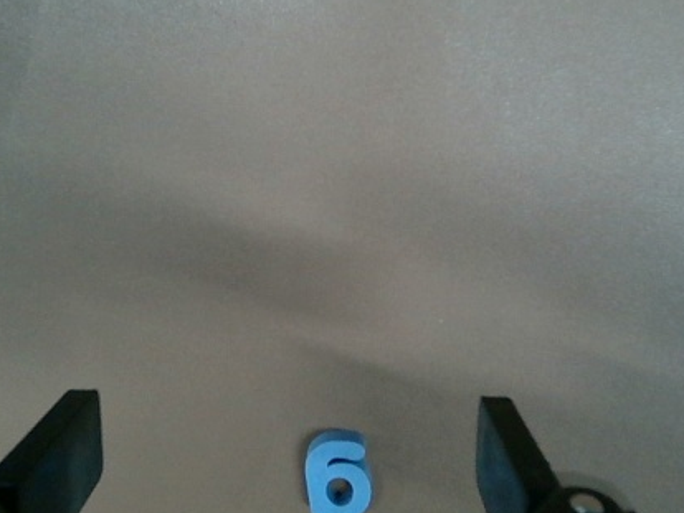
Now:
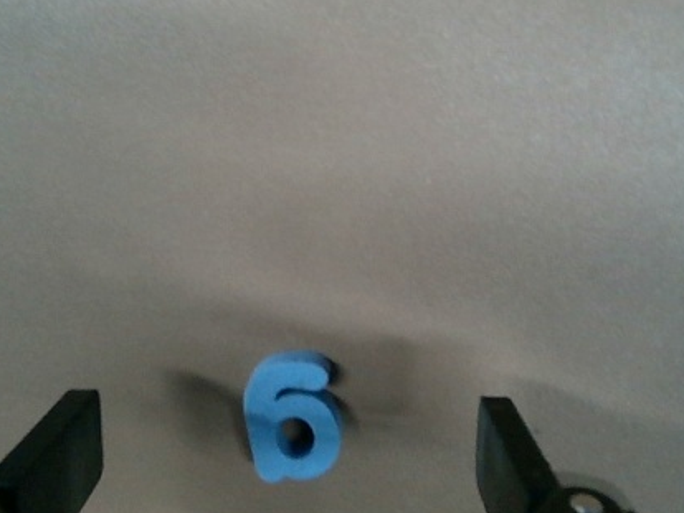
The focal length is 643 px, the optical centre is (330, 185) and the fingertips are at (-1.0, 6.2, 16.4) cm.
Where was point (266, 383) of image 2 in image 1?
[321, 454]
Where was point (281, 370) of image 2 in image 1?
[332, 446]
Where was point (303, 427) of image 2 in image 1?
[345, 484]
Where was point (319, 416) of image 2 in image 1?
[357, 475]
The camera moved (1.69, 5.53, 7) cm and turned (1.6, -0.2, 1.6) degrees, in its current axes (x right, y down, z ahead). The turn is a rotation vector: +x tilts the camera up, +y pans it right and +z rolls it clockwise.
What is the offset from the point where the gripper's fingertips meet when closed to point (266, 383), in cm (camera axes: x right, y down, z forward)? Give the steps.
Same point in image 1: (321, 454)
Lens distortion: small
Without the rotation = (321, 454) rotated by (-1.6, 0.2, -1.6) degrees = (331, 475)
Disparity in y = 475 − 383 = 92 px
Pixels from centre = 475 − 185 = 290 px
Depth = (focal length × move down − pixels from centre × move ahead) ÷ disparity = (643 × 5.53 − 290 × 7) ÷ 92 = (3555.79 − 2030) ÷ 92 = 1525.79 ÷ 92 = 16.6 cm
Right of the camera = (x − centre x) × depth ÷ focal length = (266 − 330) × 16.6 ÷ 643 = -1.7 cm
Down from the camera = (y − centre y) × depth ÷ focal length = (383 − 185) × 16.6 ÷ 643 = 5.1 cm
Offset = (right, down, depth) − fingertips = (-1.7, 5.1, 16.6) − (-1.0, 6.2, 16.4) = (-0.7, -1.1, 0.2) cm
Is that point where the fingertips would close? maybe
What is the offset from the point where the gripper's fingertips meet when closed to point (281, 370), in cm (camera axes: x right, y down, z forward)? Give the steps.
Same point in image 1: (332, 446)
Lens distortion: small
Without the rotation = (332, 446) rotated by (-1.6, 0.2, -1.6) degrees = (342, 467)
Disparity in y = 467 − 370 = 97 px
Pixels from centre = 467 − 185 = 282 px
Depth = (focal length × move down − pixels from centre × move ahead) ÷ disparity = (643 × 5.53 − 282 × 7) ÷ 97 = (3555.79 − 1974) ÷ 97 = 1581.79 ÷ 97 = 16.3 cm
Right of the camera = (x − centre x) × depth ÷ focal length = (281 − 330) × 16.3 ÷ 643 = -1.2 cm
Down from the camera = (y − centre y) × depth ÷ focal length = (370 − 185) × 16.3 ÷ 643 = 4.7 cm
Offset = (right, down, depth) − fingertips = (-1.2, 4.7, 16.3) − (-1.0, 6.2, 16.4) = (-0.2, -1.5, -0.1) cm
Is that point where the fingertips would close? maybe
